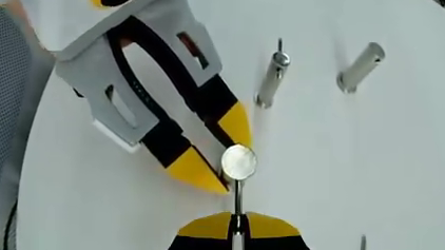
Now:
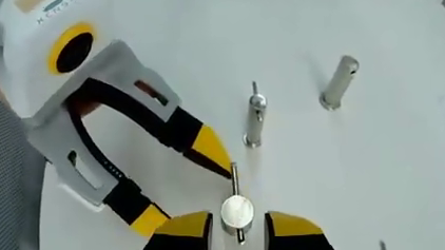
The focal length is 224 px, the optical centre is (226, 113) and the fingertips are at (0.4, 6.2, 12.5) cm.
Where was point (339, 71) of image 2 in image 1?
[363, 56]
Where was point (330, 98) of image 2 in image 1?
[347, 81]
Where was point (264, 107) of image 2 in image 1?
[286, 65]
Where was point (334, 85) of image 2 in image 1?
[355, 69]
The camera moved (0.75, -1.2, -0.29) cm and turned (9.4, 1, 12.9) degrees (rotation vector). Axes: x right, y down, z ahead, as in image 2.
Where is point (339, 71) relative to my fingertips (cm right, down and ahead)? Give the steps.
Match in image 1: (363, 56)
Lens distortion: too large to triangulate
Estimated depth ≈ 19.7 cm
Right of the camera ≈ 11.0 cm
Down from the camera ≈ -4.1 cm
Offset = (right, down, depth) - fingertips = (11.0, -4.1, 19.7) - (0.4, 6.2, 12.5) = (10.6, -10.3, 7.2) cm
Would closing now pinch that exact spot? no
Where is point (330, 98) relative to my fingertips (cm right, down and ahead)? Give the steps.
Match in image 1: (347, 81)
Lens distortion: too large to triangulate
Estimated depth ≈ 22.4 cm
Right of the camera ≈ 11.2 cm
Down from the camera ≈ -1.7 cm
Offset = (right, down, depth) - fingertips = (11.2, -1.7, 22.4) - (0.4, 6.2, 12.5) = (10.8, -7.9, 9.9) cm
Would closing now pinch that exact spot? no
